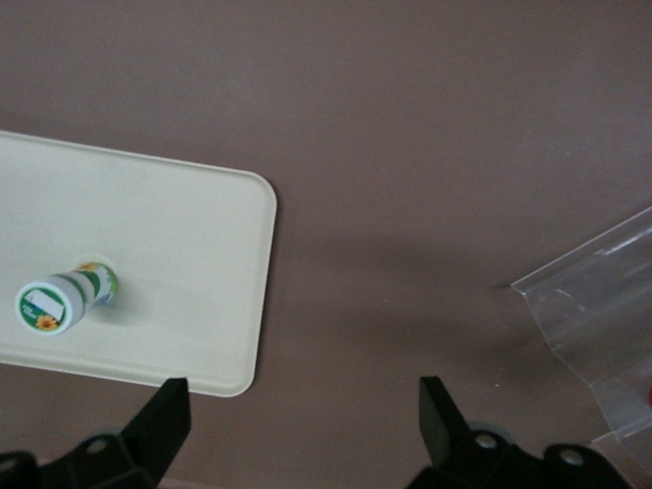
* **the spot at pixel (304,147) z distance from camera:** 16.4 in
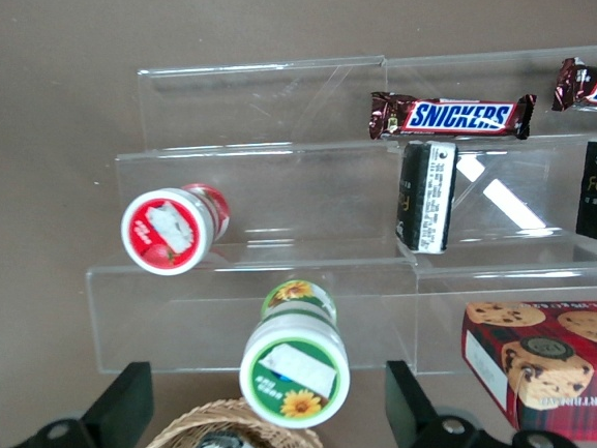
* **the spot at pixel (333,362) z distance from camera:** 7.6 in
